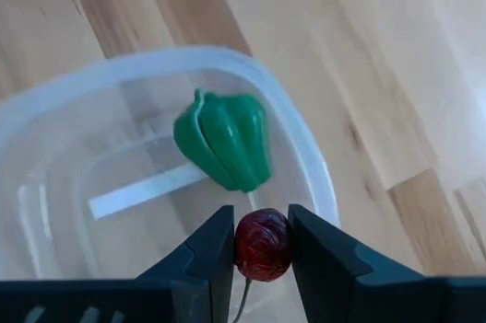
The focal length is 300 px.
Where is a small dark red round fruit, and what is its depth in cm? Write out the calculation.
Pixel: (264, 244)
Endpoints: (237, 268), (284, 272)
Size in the image = sqrt((284 - 237)^2 + (272 - 268)^2) = 47 px
True size ≈ 1.4 cm
Distance = focal length * true size / size in the image = 300 * 1.4 / 47 = 8.9 cm
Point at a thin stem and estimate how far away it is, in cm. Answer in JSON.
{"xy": [244, 296], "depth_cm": 18.0}
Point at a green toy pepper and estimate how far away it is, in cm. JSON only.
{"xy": [223, 138], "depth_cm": 14.2}
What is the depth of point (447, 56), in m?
0.204
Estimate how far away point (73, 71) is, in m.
0.179
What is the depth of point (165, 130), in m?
0.183
